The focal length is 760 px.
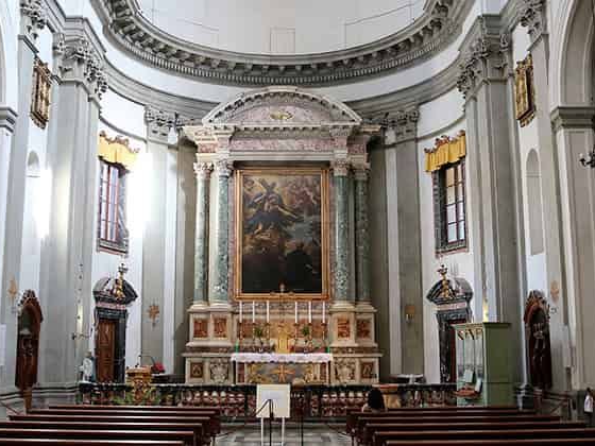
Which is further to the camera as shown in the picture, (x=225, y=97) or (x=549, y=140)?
(x=225, y=97)

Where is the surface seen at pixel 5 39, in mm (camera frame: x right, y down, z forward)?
(-5489, -3449, 14153)

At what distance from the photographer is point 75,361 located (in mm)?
17187

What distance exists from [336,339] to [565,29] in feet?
36.0

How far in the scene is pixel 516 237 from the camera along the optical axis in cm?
1686

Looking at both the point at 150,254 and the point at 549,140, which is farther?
the point at 150,254

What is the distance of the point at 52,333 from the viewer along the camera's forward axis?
16.6m

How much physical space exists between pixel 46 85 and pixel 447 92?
10878mm

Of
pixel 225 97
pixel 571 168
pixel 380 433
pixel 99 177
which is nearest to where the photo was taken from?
pixel 380 433

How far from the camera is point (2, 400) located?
13478 mm

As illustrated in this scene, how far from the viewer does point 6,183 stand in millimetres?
14293

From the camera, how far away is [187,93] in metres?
23.6

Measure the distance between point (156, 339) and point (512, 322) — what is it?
33.4 feet

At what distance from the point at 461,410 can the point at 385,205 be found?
11.4m

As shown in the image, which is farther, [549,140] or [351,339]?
[351,339]

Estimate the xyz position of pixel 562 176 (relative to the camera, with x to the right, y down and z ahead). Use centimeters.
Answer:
(490, -85, 1414)

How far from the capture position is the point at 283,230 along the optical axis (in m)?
22.5

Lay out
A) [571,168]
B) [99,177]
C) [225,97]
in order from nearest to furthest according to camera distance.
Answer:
1. [571,168]
2. [99,177]
3. [225,97]

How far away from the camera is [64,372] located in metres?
16.6

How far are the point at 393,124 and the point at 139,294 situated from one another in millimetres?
9099

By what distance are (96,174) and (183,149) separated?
15.0 feet

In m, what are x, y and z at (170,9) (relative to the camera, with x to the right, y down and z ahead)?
(-4.09, -6.88, 24.30)

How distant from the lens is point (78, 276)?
1753 centimetres
